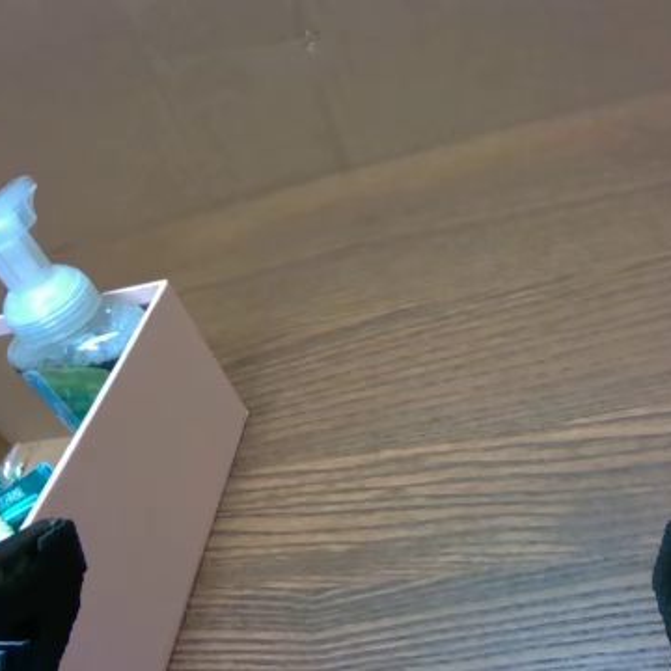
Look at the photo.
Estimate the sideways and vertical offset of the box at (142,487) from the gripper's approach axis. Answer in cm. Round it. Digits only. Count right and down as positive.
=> -10, 10
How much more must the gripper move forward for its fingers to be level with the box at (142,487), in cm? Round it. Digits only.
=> 14
